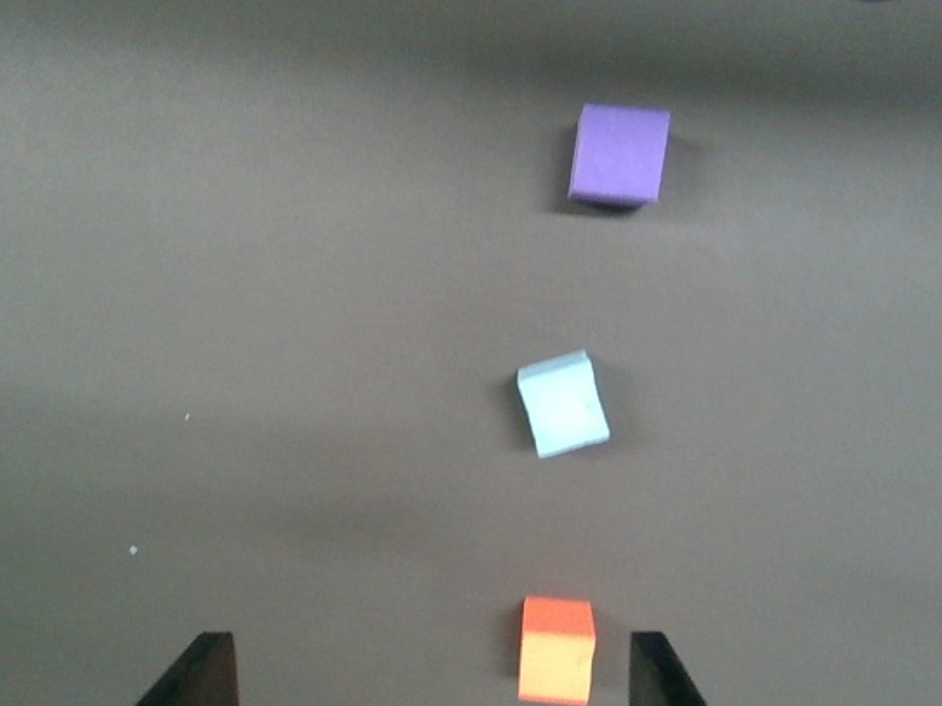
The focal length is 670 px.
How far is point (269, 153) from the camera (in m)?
0.554
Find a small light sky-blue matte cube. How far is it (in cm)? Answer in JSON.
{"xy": [557, 385], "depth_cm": 52.0}
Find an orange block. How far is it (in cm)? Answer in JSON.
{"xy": [557, 625], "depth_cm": 58.2}
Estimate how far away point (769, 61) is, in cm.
50.3
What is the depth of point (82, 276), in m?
0.593
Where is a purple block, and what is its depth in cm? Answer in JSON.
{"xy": [620, 139], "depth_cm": 47.9}
